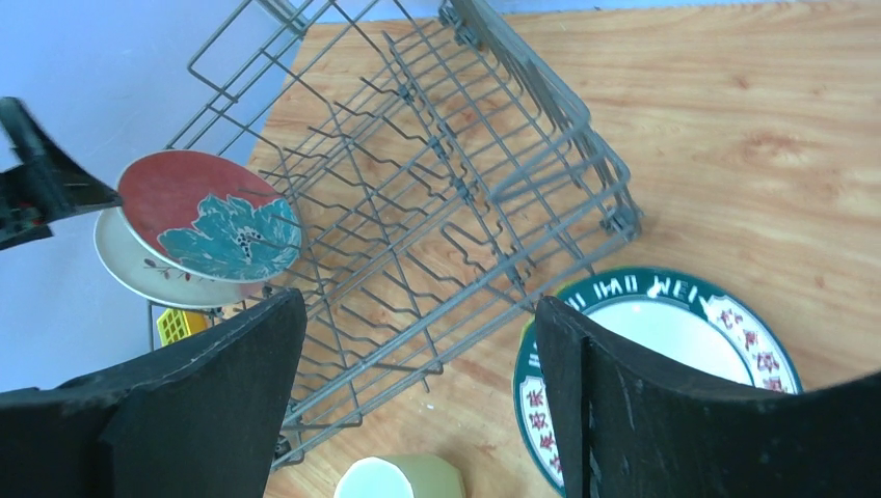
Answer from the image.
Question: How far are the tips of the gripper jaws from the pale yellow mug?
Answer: 25.7 cm

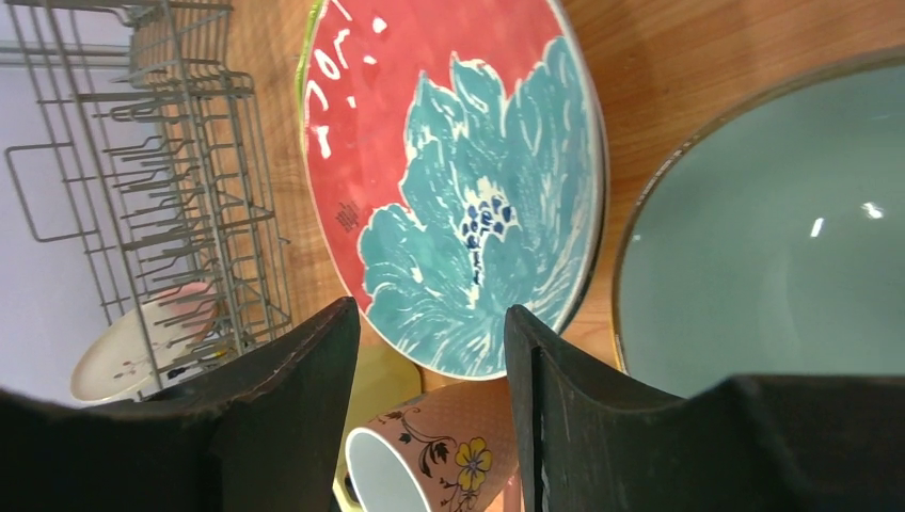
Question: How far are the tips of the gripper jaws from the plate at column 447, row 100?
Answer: 11.3 cm

